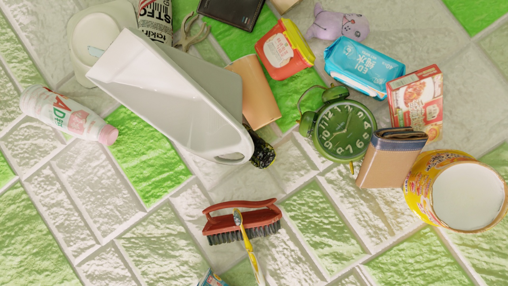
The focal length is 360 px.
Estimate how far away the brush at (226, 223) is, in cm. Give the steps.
Opposite edges: (202, 230), (282, 216)
True size across the view: about 14.8 cm
Size in pixels = sqrt((282 - 202)^2 + (230 - 216)^2) = 81 px
Distance = focal length * true size / size in pixels = 360 * 14.8 / 81 = 65.8 cm
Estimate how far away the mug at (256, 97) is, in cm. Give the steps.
Opposite edges: (238, 58), (266, 124)
True size across the view: about 13.1 cm
Size in pixels = sqrt((266 - 238)^2 + (124 - 58)^2) = 72 px
Distance = focal length * true size / size in pixels = 360 * 13.1 / 72 = 65.5 cm
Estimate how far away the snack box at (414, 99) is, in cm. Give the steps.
Opposite edges: (428, 66), (427, 143)
True size across the view: about 12.4 cm
Size in pixels = sqrt((428 - 427)^2 + (143 - 66)^2) = 77 px
Distance = focal length * true size / size in pixels = 360 * 12.4 / 77 = 58.0 cm
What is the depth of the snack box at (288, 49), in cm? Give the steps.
Opposite edges: (280, 18), (310, 67)
True size across the view: about 10.1 cm
Size in pixels = sqrt((310 - 280)^2 + (67 - 18)^2) = 57 px
Distance = focal length * true size / size in pixels = 360 * 10.1 / 57 = 63.8 cm
